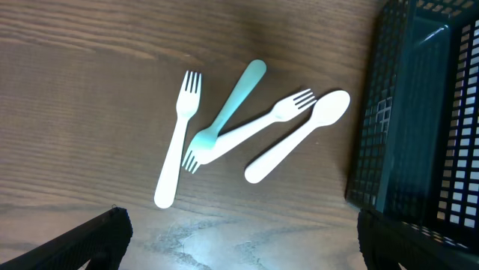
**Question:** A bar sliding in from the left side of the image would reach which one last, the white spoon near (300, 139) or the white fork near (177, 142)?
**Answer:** the white spoon

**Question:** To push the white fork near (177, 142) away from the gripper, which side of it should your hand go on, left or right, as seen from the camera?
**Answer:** right

